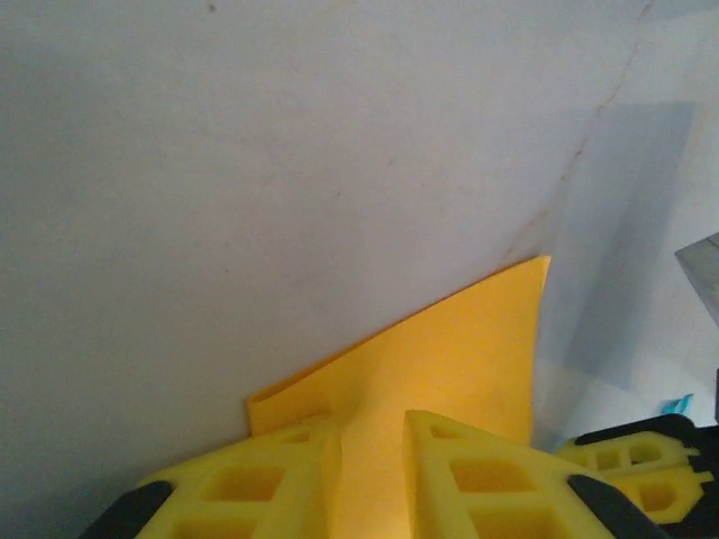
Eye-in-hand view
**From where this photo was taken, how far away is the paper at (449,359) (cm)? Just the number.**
11.6

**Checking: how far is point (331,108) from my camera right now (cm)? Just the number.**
7.6

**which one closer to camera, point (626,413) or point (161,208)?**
point (161,208)

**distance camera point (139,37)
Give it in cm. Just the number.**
5.5

